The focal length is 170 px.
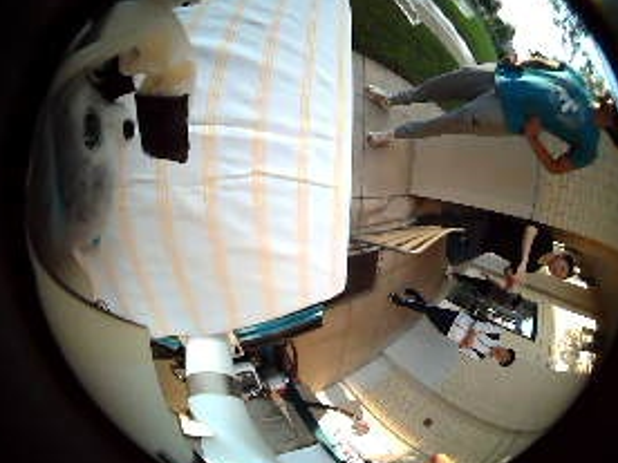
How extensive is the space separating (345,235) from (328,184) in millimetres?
106

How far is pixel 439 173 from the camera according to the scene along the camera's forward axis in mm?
1155

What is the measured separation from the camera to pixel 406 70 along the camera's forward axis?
100.9 centimetres

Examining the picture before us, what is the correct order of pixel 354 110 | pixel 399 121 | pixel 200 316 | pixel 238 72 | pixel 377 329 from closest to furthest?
pixel 238 72 < pixel 200 316 < pixel 354 110 < pixel 399 121 < pixel 377 329

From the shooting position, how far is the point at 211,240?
21.5 cm

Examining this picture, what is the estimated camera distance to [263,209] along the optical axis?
23.3 cm

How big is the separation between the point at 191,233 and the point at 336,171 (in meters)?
0.23

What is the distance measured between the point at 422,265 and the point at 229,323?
8.654ft

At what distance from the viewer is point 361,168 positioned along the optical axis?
1.17m

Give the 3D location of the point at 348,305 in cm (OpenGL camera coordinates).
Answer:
(37.0, -74.4, -162.3)

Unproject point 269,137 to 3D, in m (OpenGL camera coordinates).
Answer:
(-0.056, 0.123, -0.203)

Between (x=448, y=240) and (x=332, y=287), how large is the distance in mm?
1533

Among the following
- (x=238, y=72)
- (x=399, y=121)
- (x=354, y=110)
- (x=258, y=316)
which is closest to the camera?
(x=238, y=72)

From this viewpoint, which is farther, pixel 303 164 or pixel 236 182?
pixel 303 164

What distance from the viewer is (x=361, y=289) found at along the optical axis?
0.86m

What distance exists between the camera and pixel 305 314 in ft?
1.39

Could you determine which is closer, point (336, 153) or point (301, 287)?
point (336, 153)

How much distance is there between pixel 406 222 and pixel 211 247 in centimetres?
183.6

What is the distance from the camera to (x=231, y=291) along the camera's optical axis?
0.820 ft

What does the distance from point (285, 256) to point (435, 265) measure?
3196mm

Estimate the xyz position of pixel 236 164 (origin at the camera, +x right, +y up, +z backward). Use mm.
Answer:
(-95, 82, -198)

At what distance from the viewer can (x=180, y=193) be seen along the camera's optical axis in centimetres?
18.0

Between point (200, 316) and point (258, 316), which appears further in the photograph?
point (258, 316)
